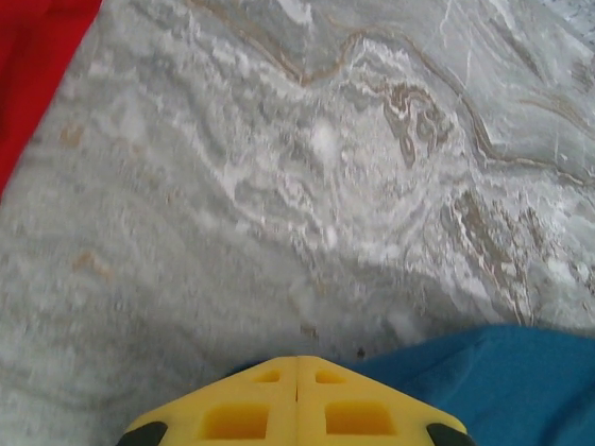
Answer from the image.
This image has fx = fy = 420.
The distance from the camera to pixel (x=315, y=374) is 81 mm.
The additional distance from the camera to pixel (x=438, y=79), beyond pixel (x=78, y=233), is 107 mm.
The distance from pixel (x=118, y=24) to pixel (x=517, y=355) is 280 mm.
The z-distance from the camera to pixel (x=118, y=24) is 160 mm.
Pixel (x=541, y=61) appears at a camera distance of 316 mm.
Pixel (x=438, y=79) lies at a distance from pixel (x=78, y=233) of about 215 mm.
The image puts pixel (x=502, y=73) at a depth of 288 mm.
